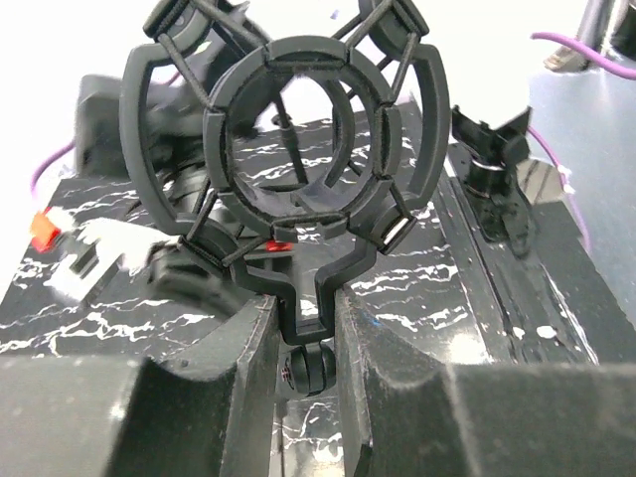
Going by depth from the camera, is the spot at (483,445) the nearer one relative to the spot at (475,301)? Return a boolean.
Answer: True
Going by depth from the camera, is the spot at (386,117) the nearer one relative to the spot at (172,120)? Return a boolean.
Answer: True
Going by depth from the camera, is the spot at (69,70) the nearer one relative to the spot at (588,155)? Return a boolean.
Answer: False
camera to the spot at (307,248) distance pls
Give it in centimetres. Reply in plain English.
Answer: The z-distance from the camera to the spot at (307,248) is 56.6 centimetres.
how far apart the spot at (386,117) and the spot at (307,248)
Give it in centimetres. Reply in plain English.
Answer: distance from the spot at (386,117) to the spot at (307,248) is roughly 46.3 centimetres
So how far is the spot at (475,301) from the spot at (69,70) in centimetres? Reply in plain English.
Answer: The distance of the spot at (475,301) from the spot at (69,70) is about 75.9 centimetres.
